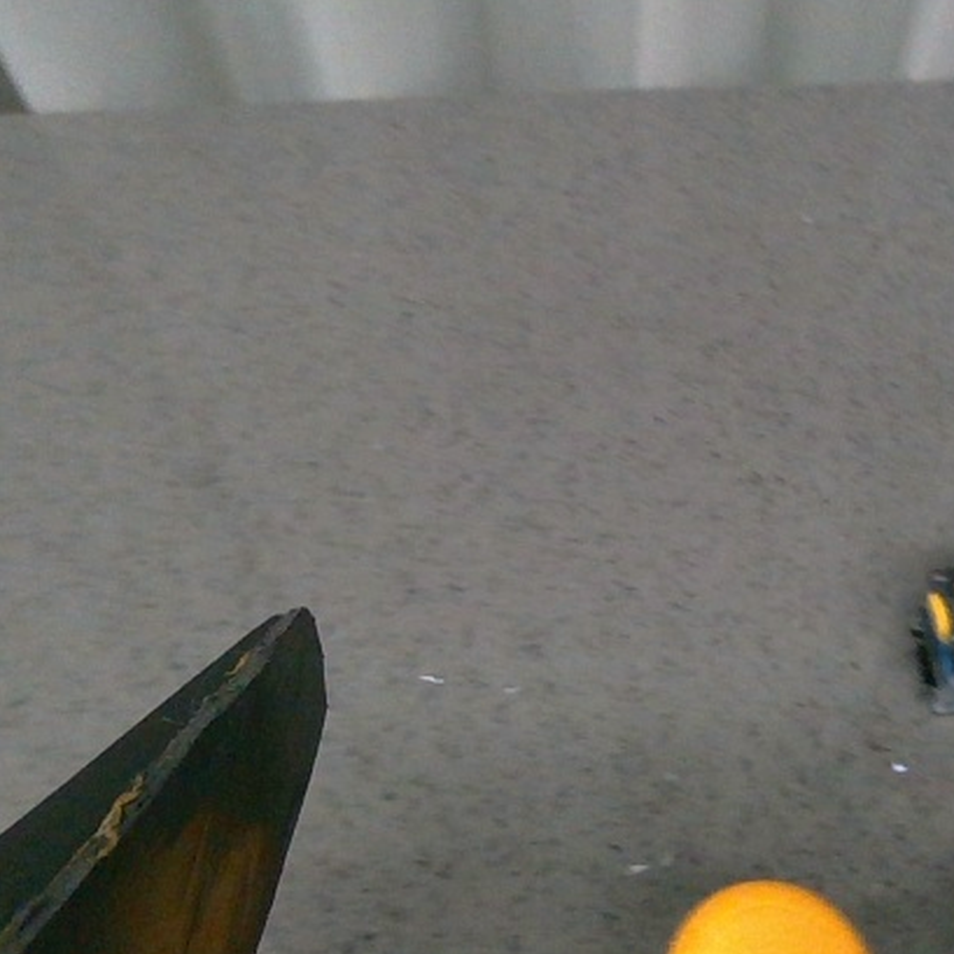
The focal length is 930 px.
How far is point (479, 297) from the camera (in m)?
0.388
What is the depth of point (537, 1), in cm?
46.1
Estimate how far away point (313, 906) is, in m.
0.239
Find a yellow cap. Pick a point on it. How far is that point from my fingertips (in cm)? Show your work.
Where the fingertips would meet: pixel (673, 632), depth: about 10.2 cm
Yellow cap: pixel (761, 929), depth: about 16.7 cm
Forward = object depth - fingertip depth = 16.7 - 10.2 = 6.5 cm
Right of the fingertips: about 2.2 cm
Down from the fingertips: about 6.7 cm
Total distance = sqrt(forward^2 + right^2 + down^2) = sqrt(6.5^2 + 2.2^2 + 6.7^2) = 9.6 cm
